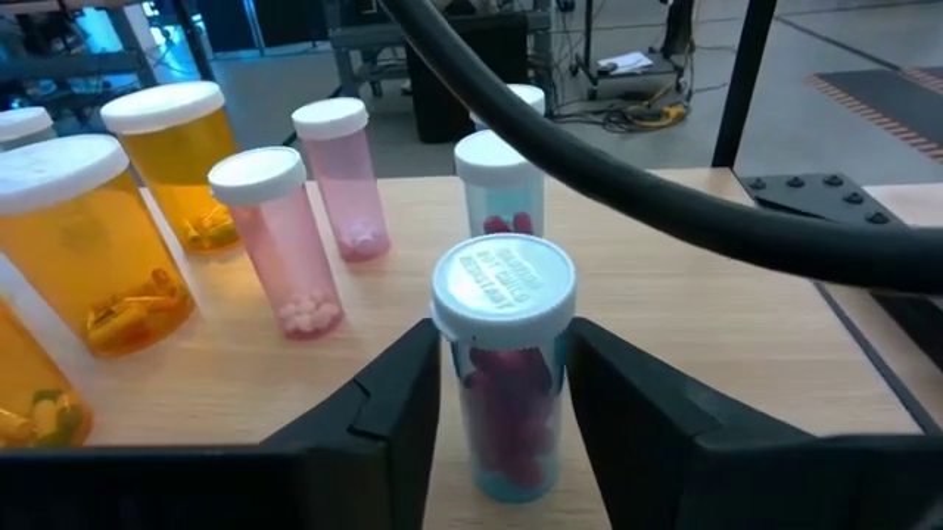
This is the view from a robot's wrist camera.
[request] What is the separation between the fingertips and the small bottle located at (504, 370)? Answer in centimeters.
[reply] 2.1 centimeters
